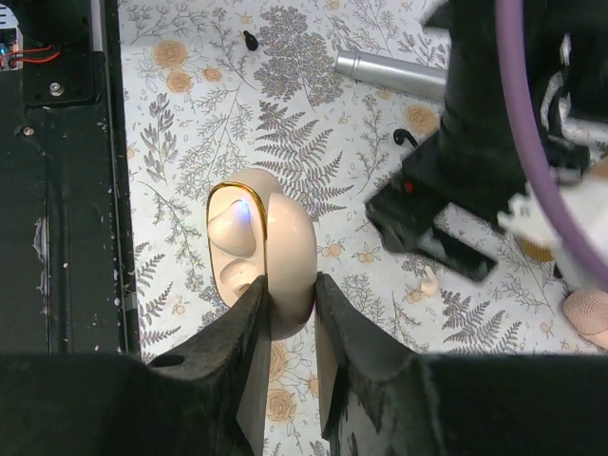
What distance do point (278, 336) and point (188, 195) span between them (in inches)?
12.23

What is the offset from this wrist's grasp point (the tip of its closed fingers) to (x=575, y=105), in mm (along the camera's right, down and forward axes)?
(140, -81, 58)

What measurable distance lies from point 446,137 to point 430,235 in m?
0.07

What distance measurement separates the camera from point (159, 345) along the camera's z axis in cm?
36.8

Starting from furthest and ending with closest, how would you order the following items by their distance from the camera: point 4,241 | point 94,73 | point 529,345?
point 94,73 > point 529,345 > point 4,241

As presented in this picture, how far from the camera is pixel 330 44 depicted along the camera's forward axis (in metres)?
0.51

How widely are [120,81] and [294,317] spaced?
0.42 m

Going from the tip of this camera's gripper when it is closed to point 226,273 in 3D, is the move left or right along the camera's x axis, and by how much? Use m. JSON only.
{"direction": "left", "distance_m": 0.024}

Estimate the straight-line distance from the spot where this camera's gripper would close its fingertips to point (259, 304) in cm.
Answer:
3.8

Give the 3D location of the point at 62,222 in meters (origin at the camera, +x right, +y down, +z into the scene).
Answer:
(-0.234, -0.005, 0.390)

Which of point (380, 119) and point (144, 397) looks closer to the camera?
point (144, 397)

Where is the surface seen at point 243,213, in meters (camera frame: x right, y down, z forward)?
(-0.020, -0.005, 0.136)

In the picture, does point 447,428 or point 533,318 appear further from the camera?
point 533,318

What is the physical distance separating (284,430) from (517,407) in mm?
369

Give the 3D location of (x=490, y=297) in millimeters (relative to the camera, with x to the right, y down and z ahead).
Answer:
(194, 73, 430)

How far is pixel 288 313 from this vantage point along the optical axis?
13.4 cm

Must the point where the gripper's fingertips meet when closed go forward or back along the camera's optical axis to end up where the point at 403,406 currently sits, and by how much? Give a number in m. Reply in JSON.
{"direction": "back", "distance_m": 0.112}

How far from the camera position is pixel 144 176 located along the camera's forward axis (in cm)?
42.0

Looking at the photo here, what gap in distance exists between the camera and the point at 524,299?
1.424ft

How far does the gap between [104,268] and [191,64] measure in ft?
0.83

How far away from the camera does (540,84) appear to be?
0.22 metres

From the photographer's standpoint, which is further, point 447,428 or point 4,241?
point 4,241

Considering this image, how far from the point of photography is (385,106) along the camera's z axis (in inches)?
19.35

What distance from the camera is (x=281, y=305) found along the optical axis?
132 mm

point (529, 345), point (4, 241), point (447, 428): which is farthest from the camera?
point (529, 345)

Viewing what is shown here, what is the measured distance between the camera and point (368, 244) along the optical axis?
43.0cm

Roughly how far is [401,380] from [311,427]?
364mm
